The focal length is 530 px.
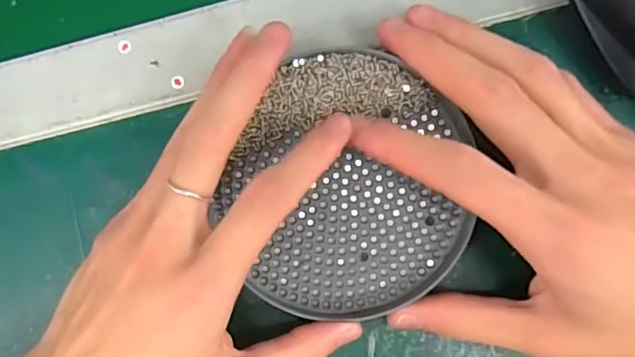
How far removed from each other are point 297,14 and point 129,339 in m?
0.16

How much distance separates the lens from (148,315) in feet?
0.60

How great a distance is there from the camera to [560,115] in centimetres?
22.0

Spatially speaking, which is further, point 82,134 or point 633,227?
point 82,134

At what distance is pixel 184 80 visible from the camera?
24.3 cm

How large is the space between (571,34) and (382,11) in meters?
0.08

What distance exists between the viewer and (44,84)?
239 mm

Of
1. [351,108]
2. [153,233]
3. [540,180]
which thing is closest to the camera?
[153,233]

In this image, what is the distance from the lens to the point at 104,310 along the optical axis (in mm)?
191

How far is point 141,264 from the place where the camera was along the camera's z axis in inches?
7.40

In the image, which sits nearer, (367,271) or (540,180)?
(540,180)

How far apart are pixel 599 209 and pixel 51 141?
0.23 metres

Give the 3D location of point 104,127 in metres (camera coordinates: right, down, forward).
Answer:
(-0.101, -0.024, 0.239)

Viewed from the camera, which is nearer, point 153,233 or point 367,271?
point 153,233

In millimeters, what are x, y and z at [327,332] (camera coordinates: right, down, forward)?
(3, 65, 222)

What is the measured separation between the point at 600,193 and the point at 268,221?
0.12 m

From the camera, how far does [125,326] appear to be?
0.612ft

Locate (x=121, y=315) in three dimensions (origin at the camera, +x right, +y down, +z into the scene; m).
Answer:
(-0.074, 0.052, 0.188)

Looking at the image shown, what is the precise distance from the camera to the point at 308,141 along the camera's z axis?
0.20 metres

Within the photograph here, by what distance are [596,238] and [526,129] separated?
0.04 meters

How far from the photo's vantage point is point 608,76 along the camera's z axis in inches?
9.99

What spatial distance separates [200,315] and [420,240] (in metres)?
0.11

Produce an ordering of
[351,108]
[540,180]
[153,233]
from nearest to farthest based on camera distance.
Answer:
[153,233]
[540,180]
[351,108]
